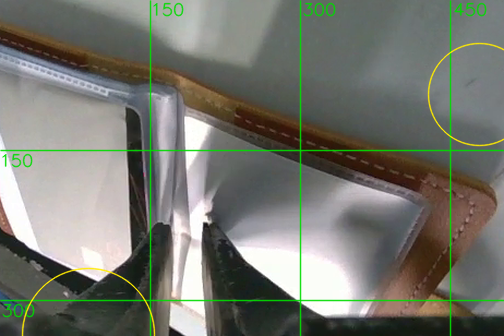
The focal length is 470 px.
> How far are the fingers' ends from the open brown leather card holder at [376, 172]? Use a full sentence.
Measured at the fingertips, my distance to the open brown leather card holder at [376, 172] is 6.4 cm.
